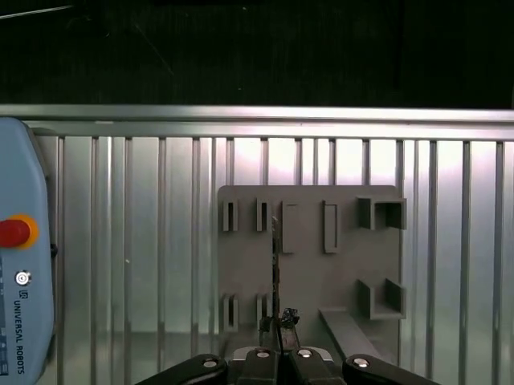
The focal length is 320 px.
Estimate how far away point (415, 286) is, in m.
0.372
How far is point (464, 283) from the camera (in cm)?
37.2
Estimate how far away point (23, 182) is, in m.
0.333
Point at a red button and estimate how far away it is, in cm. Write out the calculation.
Position in the image: (14, 232)
Edges: (15, 220), (15, 246)
Size in pixels = 246 - 220 = 26 px
Physical size: about 2.7 cm
Distance = focal length * physical size / size in pixels = 320 * 2.7 / 26 = 33.2 cm
